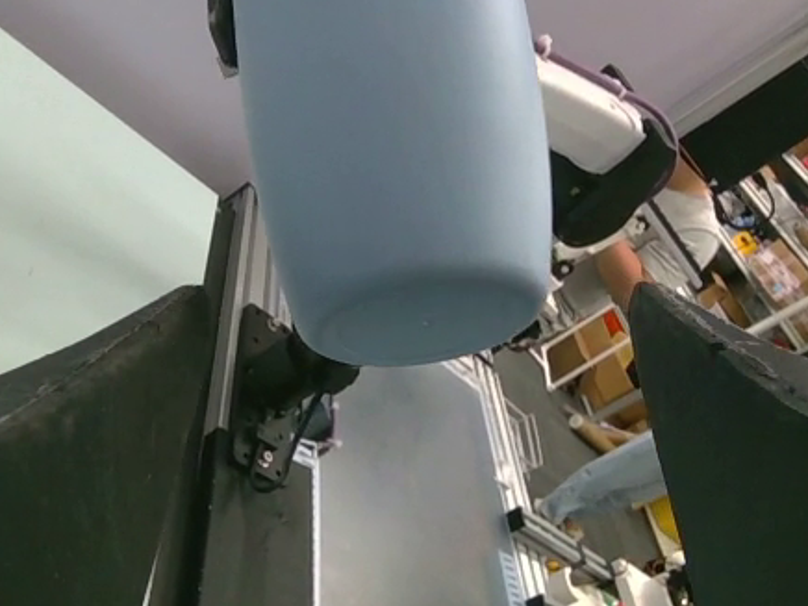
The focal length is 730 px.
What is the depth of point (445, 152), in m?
0.152
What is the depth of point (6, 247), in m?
0.580
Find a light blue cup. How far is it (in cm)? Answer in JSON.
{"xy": [391, 99], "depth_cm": 15.4}
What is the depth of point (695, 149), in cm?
118.2
